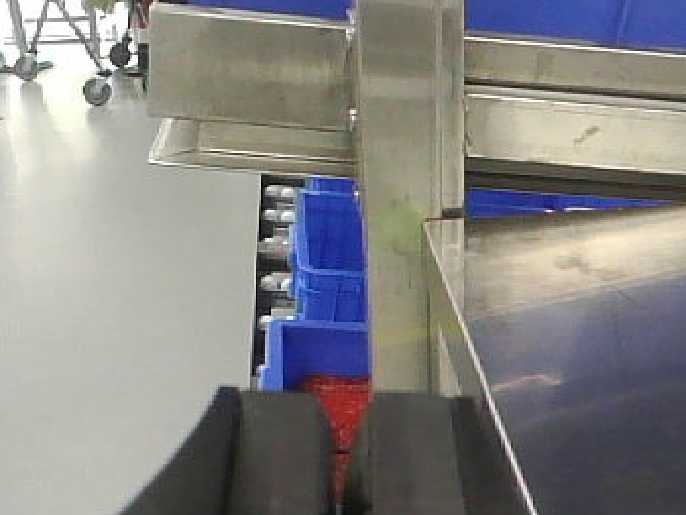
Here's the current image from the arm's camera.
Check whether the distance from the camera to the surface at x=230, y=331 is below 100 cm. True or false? False
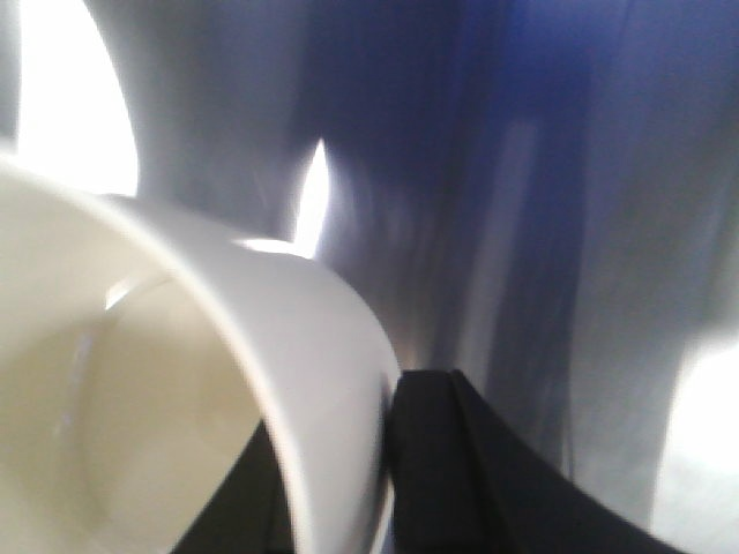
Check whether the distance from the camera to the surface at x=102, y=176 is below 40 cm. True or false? True
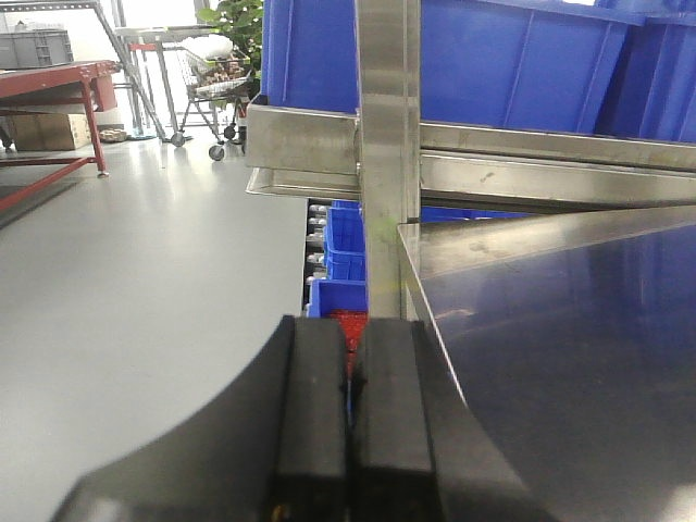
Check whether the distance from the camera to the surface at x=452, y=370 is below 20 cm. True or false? False
